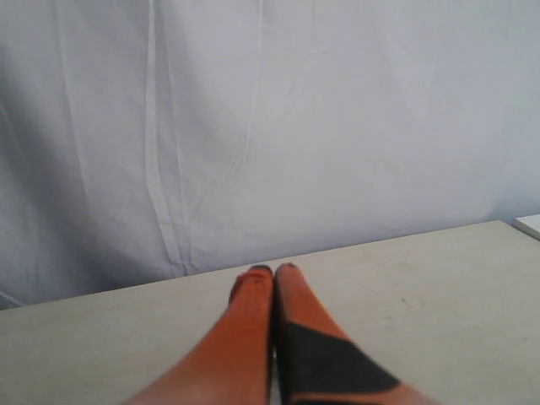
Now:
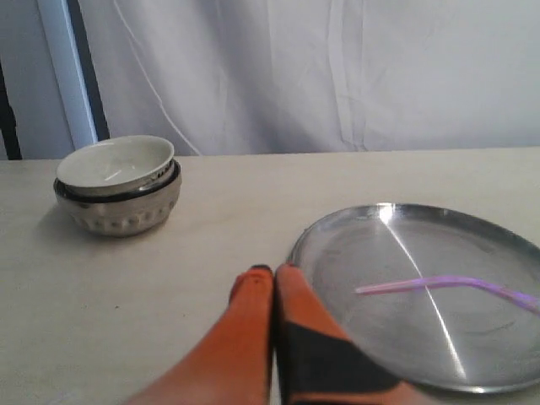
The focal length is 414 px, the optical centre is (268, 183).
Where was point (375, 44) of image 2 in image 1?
[192, 177]
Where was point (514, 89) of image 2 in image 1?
[312, 204]
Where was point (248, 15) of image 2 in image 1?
[56, 159]
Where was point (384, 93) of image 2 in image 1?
[205, 216]
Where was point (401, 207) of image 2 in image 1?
hidden
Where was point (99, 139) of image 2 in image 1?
out of view
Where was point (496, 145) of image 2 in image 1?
[305, 247]
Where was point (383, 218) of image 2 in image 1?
hidden
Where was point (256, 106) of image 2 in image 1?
[74, 241]
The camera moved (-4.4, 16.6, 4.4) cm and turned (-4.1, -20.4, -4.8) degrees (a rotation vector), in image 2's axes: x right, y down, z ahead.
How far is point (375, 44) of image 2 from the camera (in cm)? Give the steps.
In image 1: (192, 177)
Lens distortion: small
Without the rotation = (192, 177) rotated by (4.1, 20.4, 4.8) degrees = (343, 147)
Parallax in y = 147 − 44 = 103 px
Pixels from centre = 147 − 183 = -36 px
Depth = (focal length × move down − pixels from centre × move ahead) / parallax = (414 × 16.6 − (-36) × 4.4) / 103 = (6872.4 − (-158.4)) / 103 = 7030.8 / 103 = 68.3 cm
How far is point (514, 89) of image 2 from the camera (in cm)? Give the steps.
In image 1: (312, 204)
Lens distortion: small
Without the rotation = (312, 204) rotated by (4.1, 20.4, 4.8) degrees = (473, 185)
Parallax in y = 185 − 89 = 96 px
Pixels from centre = 185 − 183 = 2 px
Depth = (focal length × move down − pixels from centre × move ahead) / parallax = (414 × 16.6 − 2 × 4.4) / 96 = (6872.4 − 8.8) / 96 = 6863.6 / 96 = 71.5 cm
